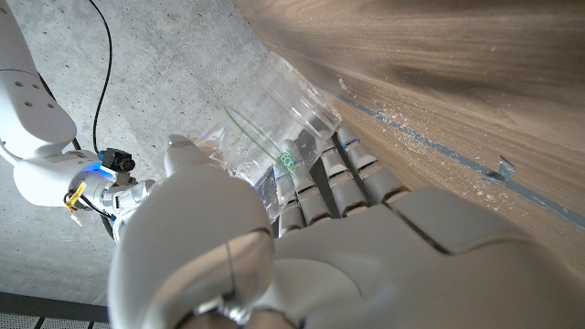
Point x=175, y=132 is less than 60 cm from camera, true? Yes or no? no
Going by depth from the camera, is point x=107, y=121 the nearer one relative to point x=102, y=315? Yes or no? yes
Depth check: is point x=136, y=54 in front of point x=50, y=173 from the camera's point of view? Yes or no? no
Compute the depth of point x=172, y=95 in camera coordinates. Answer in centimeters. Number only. 78.5
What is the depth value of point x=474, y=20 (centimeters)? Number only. 12.4
